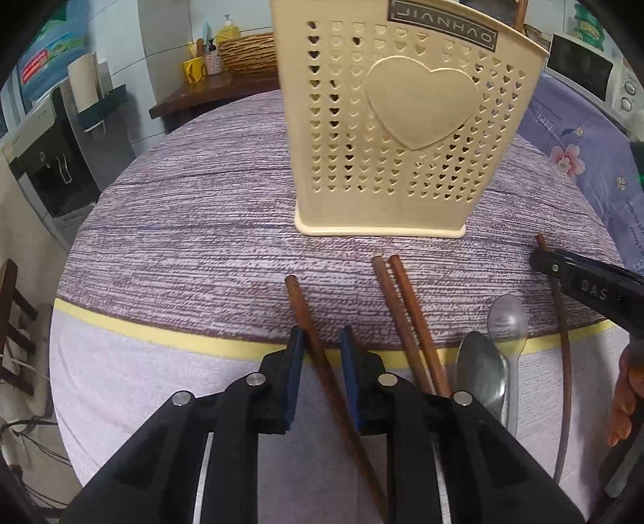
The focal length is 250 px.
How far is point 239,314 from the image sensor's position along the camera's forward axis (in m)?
0.136

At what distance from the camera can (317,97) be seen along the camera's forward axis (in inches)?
3.59

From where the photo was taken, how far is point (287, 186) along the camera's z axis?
201 millimetres

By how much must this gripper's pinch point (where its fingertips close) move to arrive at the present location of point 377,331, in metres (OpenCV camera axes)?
(0.030, -0.001, 0.000)

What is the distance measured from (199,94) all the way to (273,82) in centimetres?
21.8

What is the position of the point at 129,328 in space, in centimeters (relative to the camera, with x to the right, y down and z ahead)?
(-13.1, 3.9, 12.7)

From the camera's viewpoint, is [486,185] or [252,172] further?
[252,172]

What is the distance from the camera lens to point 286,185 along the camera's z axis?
20.2 centimetres

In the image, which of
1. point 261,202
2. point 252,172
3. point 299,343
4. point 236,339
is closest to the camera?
point 299,343

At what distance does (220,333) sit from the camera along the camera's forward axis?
0.129 meters

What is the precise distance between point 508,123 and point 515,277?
4.58 inches

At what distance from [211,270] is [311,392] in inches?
3.96

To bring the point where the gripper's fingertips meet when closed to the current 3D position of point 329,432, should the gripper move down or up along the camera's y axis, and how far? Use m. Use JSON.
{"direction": "down", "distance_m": 0.043}

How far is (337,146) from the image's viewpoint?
0.376ft

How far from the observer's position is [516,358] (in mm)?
109

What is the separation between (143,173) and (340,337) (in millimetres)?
301

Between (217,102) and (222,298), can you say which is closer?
(222,298)

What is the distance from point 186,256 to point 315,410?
134 mm

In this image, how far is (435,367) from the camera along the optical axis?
0.371 feet

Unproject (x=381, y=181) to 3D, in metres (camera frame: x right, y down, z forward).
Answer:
(0.034, -0.052, 0.134)

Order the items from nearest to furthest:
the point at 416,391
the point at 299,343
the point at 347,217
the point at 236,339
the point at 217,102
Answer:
the point at 416,391 < the point at 299,343 < the point at 236,339 < the point at 347,217 < the point at 217,102

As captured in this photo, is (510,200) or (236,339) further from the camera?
(510,200)

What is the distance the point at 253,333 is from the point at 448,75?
16.4 centimetres

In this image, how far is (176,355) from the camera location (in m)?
0.120

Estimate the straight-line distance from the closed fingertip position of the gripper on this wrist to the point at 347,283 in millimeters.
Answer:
36

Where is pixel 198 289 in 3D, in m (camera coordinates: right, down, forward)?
(-0.080, 0.012, 0.145)

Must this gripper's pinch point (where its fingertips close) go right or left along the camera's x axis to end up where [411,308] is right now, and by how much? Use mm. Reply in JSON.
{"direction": "right", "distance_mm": 51}
